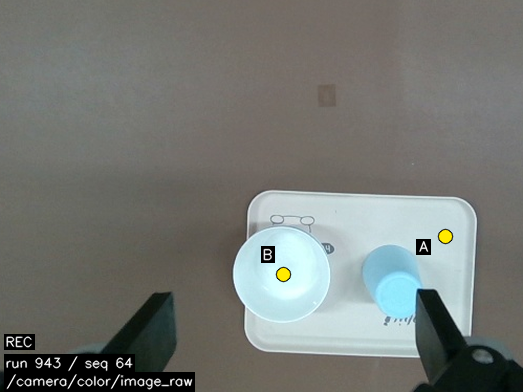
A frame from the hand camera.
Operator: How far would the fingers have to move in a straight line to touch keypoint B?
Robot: 388 mm
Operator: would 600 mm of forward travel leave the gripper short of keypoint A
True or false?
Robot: false
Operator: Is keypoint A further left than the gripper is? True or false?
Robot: false
